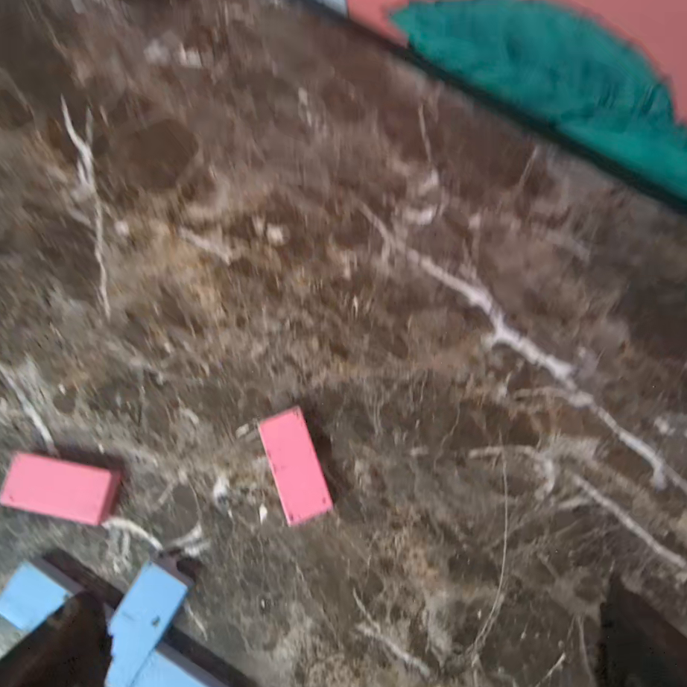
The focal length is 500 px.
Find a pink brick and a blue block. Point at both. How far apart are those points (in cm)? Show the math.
Pink brick: pixel (54, 489), depth ≈ 29.7 cm
Blue block: pixel (149, 606), depth ≈ 28.2 cm
Difference in the image plane ≈ 8.4 cm
Depth difference = 29.7 - 28.2 = 1.5 cm
Distance = √(difference in the image plane² + depth difference²) = √(8.4² + 1.5²) = 8.5 cm
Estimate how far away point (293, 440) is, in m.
0.308
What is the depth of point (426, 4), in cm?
38.2
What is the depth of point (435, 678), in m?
0.289
